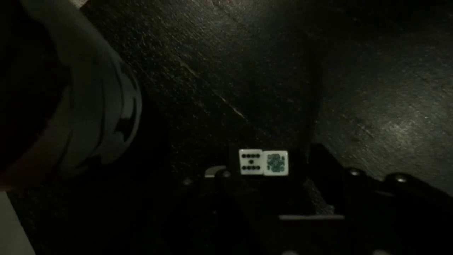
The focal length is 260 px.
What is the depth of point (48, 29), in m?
0.061
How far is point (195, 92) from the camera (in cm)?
18.9
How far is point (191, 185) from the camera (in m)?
0.116
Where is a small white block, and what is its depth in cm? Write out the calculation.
Location: (276, 166)
Endpoints: (262, 163), (288, 163)
Span in pixels = 288 - 262 = 26 px
Physical span ≈ 1.6 cm
Distance = focal length * physical span / span in pixels = 260 * 1.6 / 26 = 16.0 cm
